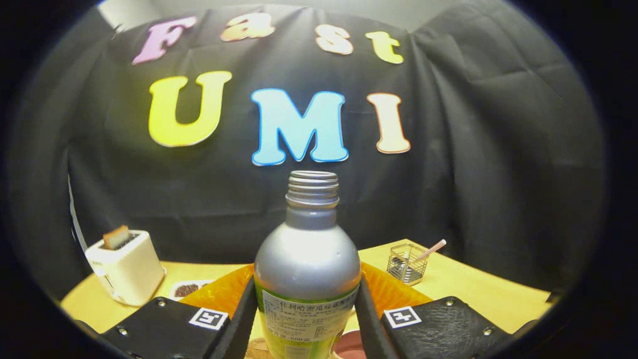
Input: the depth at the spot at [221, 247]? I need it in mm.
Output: 604 millimetres.
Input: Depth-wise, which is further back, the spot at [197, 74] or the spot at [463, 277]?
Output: The spot at [197, 74].
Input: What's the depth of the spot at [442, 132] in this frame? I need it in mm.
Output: 896 millimetres.
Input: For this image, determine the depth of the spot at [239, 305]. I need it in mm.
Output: 80 millimetres.
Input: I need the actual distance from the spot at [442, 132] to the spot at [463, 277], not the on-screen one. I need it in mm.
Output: 807 millimetres.
